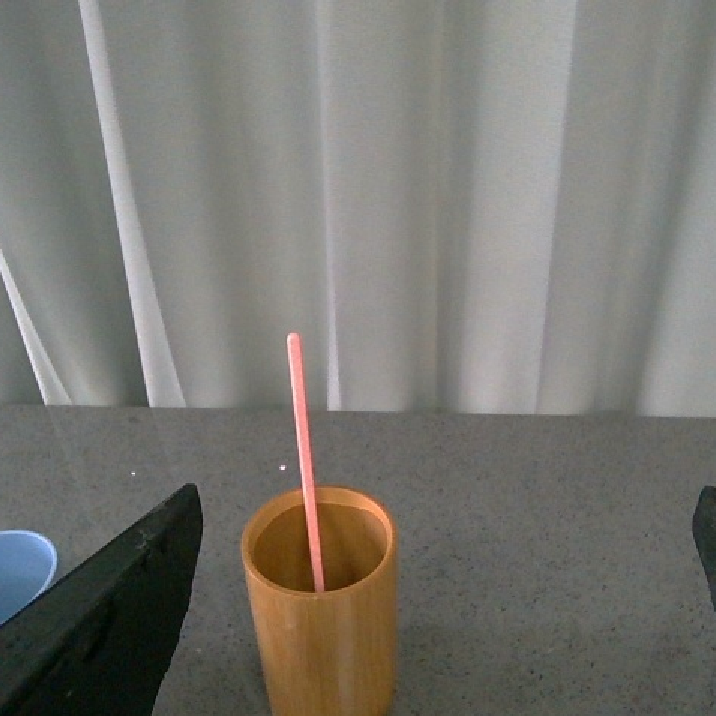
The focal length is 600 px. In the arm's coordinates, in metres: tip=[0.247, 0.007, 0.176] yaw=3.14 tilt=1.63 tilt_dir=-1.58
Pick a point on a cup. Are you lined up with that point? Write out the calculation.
Cup: at (324, 644)
Going straight down, the gripper lands: below the picture
Gap right in the picture ≈ -0.045 m
Gap up in the picture ≈ 0.124 m
Picture right, in the arm's axes = (cos(yaw), sin(yaw)) = (cos(3.14), sin(3.14)) = (-1.000, 0.002)
Picture up, in the arm's axes = (-sin(yaw), cos(yaw)) = (-0.002, -1.000)
Move = gap right * picture right + gap up * picture up = -0.045 * (-1.000, 0.002) + 0.124 * (-0.002, -1.000) = (0.045, -0.124) m
New position = tip + move = (0.247, 0.007) + (0.045, -0.124) = (0.292, -0.117) m
Distance to move = sqrt(0.045^2 + (-0.124)^2) = 0.132 m
Lined up (within 0.02 m)? 0.132 >= 0.02, so no
